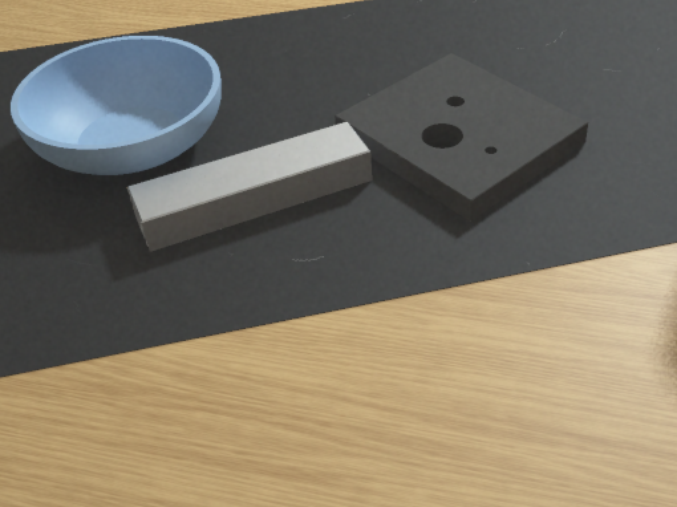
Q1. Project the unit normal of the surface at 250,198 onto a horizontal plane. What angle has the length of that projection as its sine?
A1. ~90°

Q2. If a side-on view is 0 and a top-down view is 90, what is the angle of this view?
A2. ~44°

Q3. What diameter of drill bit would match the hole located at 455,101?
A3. ~1 centimeter

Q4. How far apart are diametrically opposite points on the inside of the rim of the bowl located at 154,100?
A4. ~11 centimeters

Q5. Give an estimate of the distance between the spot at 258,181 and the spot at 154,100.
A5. ~13 centimeters

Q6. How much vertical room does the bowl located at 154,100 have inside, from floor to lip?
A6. ~3 centimeters

